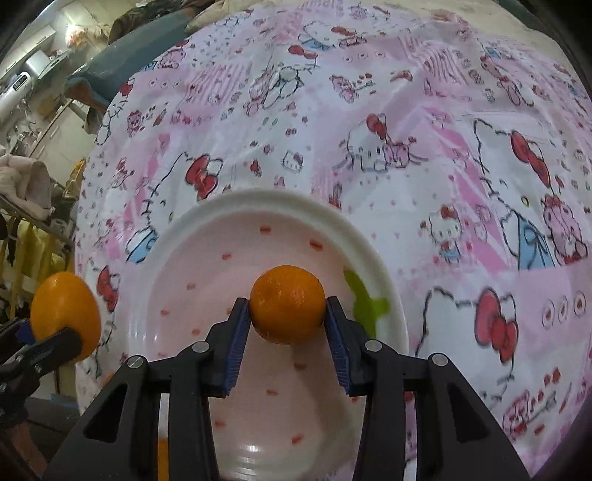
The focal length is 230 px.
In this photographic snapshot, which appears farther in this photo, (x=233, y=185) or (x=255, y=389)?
(x=233, y=185)

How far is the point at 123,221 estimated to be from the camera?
20.6 centimetres

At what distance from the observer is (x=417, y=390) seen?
2.37 inches

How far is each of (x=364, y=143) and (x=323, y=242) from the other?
0.09m

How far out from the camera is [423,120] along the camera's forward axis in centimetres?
15.2

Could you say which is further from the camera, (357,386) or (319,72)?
(319,72)

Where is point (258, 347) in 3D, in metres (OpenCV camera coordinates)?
(-0.018, 0.066, 0.139)

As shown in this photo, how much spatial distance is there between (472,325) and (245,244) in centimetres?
15.5

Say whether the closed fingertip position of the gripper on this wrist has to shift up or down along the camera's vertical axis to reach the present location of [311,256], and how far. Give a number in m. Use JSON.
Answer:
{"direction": "up", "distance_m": 0.031}

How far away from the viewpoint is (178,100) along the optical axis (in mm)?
257

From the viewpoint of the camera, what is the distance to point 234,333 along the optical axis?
0.285 ft

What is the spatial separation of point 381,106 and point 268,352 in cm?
21.3

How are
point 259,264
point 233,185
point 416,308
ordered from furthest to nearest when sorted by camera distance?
point 233,185
point 259,264
point 416,308

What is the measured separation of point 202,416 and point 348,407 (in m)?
0.09

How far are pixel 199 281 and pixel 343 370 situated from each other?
0.426 feet

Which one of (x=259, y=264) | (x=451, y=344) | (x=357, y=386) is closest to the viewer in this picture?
(x=357, y=386)

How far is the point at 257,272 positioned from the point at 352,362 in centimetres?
9.6

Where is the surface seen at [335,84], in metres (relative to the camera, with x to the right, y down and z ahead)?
(0.052, -0.174, 0.195)

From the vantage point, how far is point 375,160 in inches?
6.08

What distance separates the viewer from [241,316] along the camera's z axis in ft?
0.33

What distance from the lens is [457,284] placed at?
99 millimetres

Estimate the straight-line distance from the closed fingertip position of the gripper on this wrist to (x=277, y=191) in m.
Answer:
0.07

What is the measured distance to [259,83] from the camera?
0.764 feet

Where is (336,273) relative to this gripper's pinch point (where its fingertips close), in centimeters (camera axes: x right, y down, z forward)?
(2.8, -2.1, 0.1)

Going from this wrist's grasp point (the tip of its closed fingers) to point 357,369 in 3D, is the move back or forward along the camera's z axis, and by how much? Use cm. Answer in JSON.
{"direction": "back", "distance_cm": 6.1}

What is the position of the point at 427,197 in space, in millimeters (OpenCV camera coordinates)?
(93, -32, 128)

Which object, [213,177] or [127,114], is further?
[127,114]
